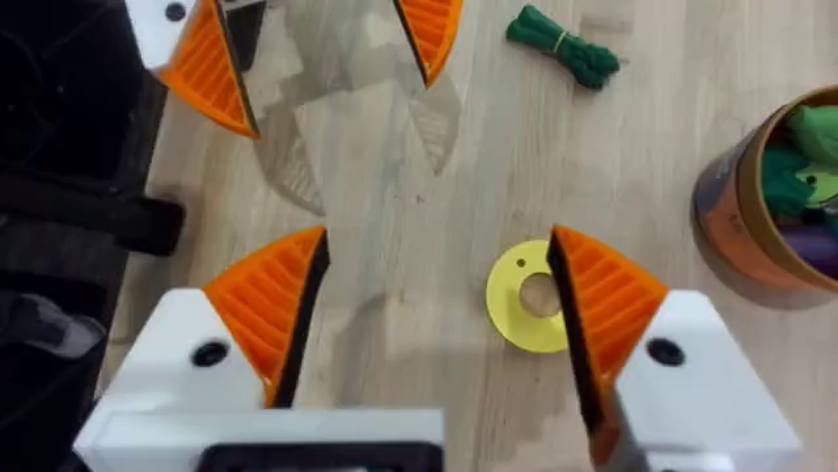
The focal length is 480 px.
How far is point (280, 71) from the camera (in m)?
0.43
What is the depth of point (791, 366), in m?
0.38
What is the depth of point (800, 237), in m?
0.35
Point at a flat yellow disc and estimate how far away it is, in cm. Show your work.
Pixel: (527, 300)
Opposite edges: (512, 248), (532, 351)
Size in the image = √((532 − 512)² + (351 − 248)²) = 105 px
True size ≈ 8.2 cm
Depth = focal length × true size ÷ size in the image = 480 × 8.2 ÷ 105 = 37.5 cm
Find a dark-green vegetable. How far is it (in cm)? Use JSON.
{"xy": [563, 46], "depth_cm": 40.8}
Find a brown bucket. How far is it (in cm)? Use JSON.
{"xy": [786, 197], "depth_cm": 34.5}
